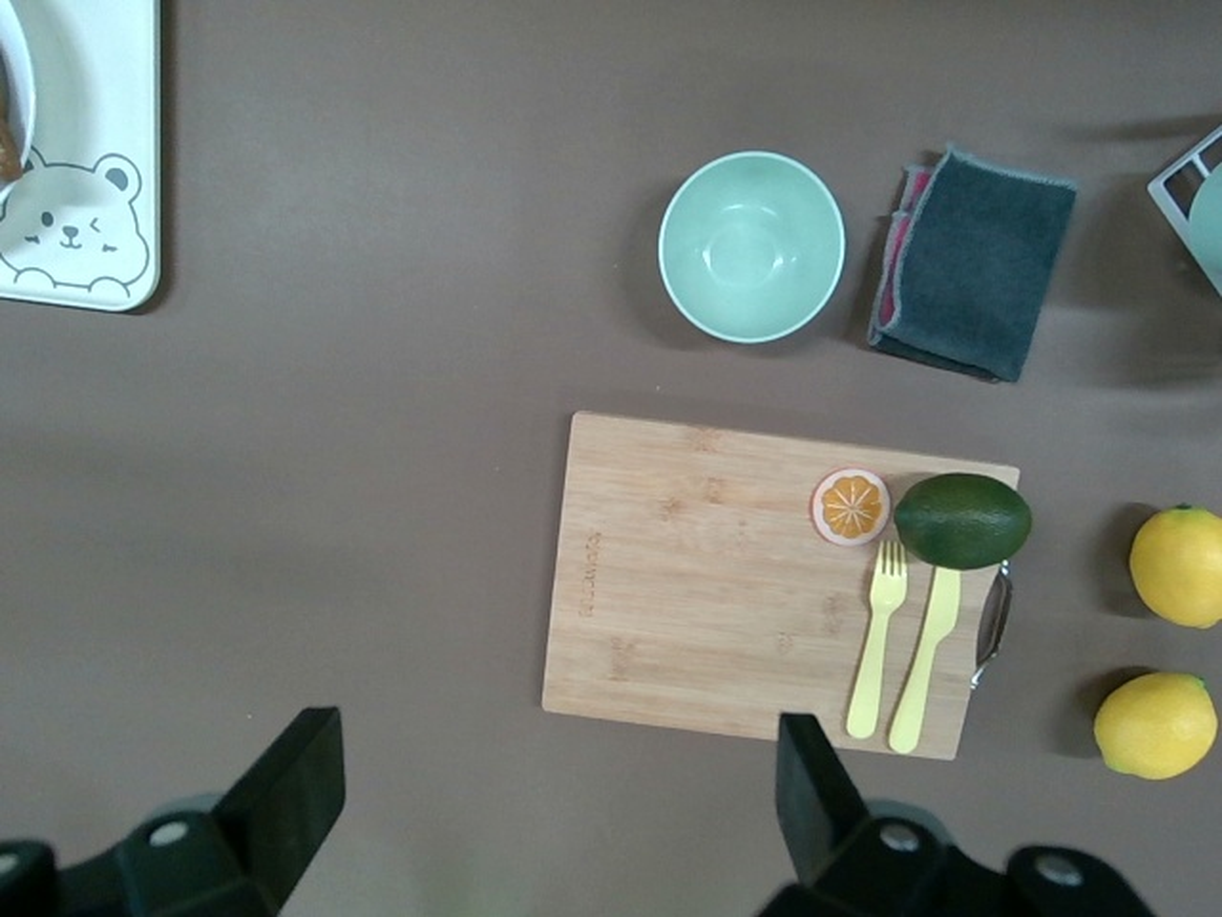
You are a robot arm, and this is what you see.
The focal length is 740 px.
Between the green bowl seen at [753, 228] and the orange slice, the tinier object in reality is the orange slice.
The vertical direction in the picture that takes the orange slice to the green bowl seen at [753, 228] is up.
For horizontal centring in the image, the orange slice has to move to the left.
